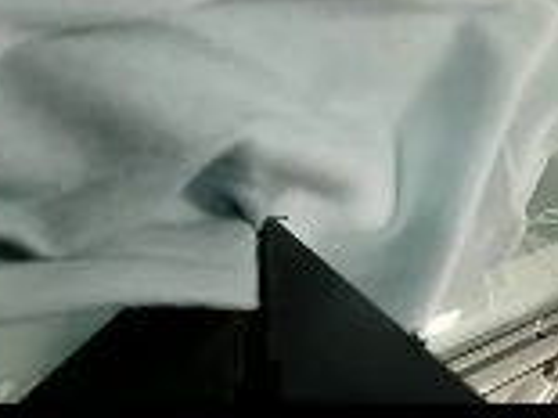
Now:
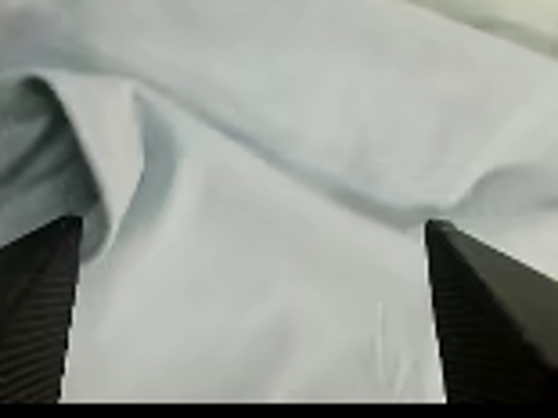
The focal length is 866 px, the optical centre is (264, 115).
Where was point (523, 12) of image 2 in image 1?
out of view
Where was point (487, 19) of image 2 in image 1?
out of view
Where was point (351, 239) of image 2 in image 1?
out of view
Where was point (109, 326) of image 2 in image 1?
out of view
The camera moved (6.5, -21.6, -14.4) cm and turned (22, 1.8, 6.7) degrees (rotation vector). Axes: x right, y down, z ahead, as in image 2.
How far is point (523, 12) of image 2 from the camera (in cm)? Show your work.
In image 1: out of view, so can't triangulate
Estimated depth ≈ 32.8 cm
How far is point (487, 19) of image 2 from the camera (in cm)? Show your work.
In image 1: out of view, so can't triangulate
Estimated depth ≈ 31.4 cm
